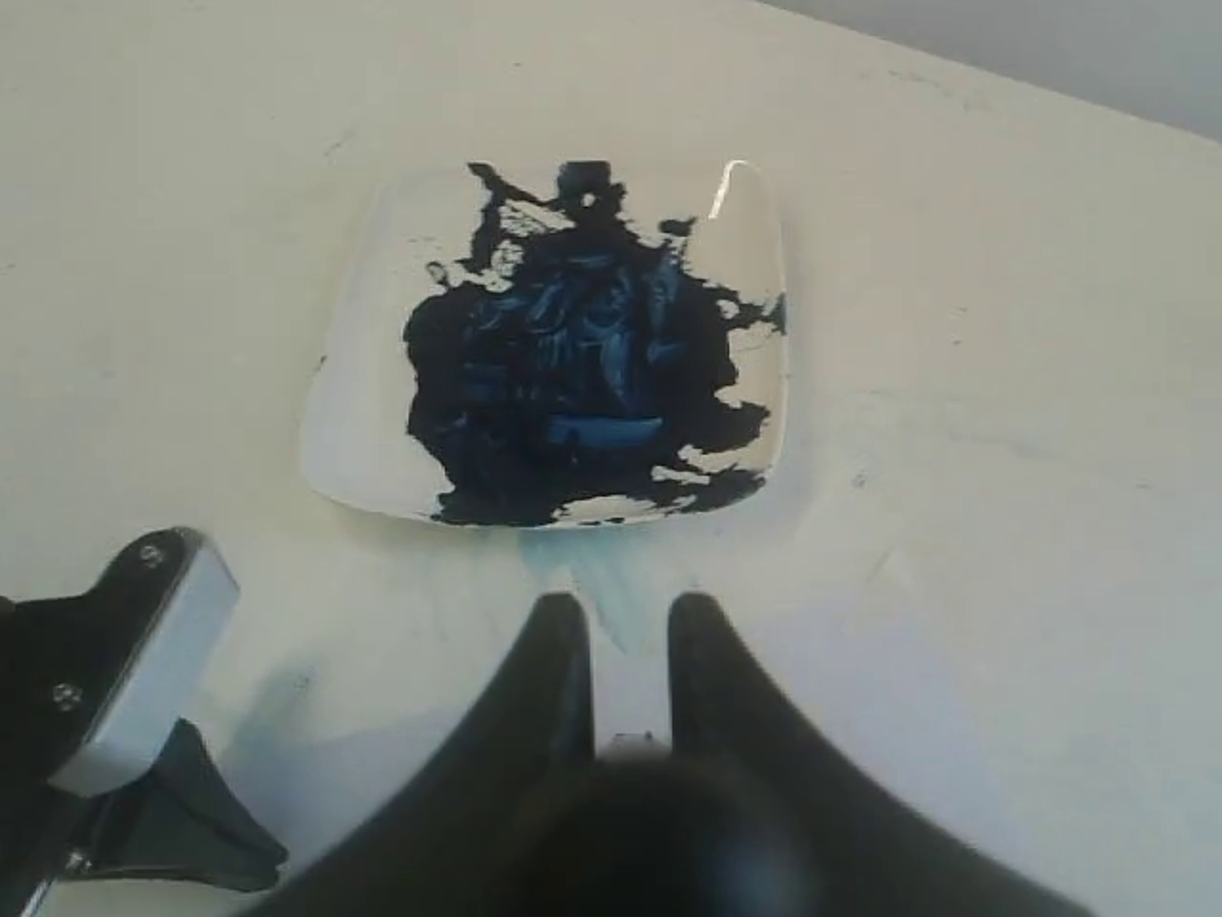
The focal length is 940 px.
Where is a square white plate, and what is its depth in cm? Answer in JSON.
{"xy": [558, 348], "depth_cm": 50.1}
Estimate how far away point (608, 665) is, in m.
0.405
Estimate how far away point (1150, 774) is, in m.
0.366
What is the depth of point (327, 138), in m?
0.619
